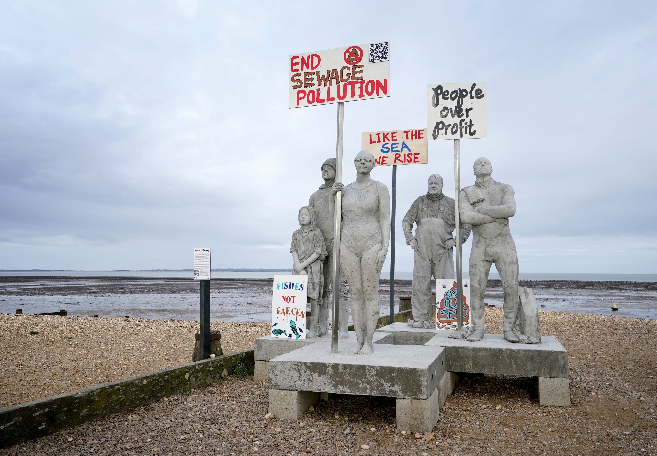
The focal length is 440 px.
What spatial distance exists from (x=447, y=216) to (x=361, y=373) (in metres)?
4.01

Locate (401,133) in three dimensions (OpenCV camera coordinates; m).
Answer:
(1.46, -1.90, 8.77)

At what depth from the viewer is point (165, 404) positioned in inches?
190

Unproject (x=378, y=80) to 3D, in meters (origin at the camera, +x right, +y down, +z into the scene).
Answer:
(0.59, -1.73, 5.11)

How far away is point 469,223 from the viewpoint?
5625 mm

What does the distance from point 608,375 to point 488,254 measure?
2.73 metres

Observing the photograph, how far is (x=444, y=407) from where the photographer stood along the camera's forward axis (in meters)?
4.83

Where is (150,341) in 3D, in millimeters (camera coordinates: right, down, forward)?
(-3686, 2348, 8992)

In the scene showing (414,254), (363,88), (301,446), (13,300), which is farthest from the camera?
(13,300)

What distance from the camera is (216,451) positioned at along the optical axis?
3.62 meters

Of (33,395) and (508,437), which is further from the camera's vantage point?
(33,395)

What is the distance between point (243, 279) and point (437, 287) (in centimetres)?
6278

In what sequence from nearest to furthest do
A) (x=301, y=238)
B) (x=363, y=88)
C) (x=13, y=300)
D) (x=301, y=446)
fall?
(x=301, y=446), (x=363, y=88), (x=301, y=238), (x=13, y=300)

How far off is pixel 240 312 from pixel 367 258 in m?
13.6

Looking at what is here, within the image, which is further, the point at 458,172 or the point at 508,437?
the point at 458,172

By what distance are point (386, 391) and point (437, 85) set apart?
14.9ft

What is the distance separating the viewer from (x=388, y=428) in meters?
4.12

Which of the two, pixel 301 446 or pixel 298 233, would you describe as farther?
pixel 298 233

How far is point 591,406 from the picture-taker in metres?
4.83

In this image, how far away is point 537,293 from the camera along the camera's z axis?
32062 millimetres

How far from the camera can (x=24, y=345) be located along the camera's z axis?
822cm

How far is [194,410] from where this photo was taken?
468 cm

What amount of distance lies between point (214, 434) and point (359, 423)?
1.40 metres
